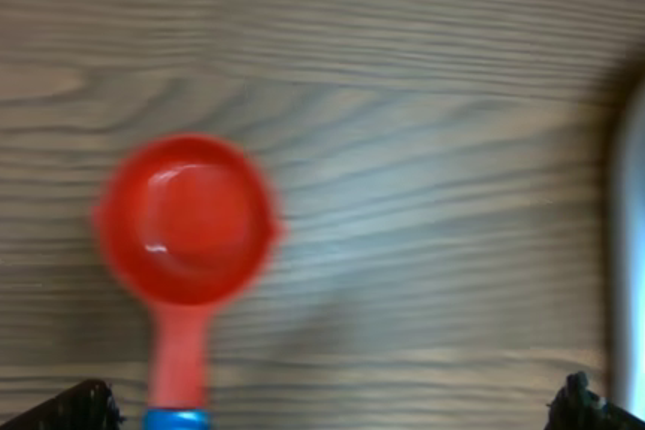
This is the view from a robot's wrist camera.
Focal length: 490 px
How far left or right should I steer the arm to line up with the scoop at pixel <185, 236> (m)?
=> Roughly 0.062 meters to the left.
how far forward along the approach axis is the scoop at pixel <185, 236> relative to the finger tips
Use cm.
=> Roughly 10.5 centimeters ahead of the tips.
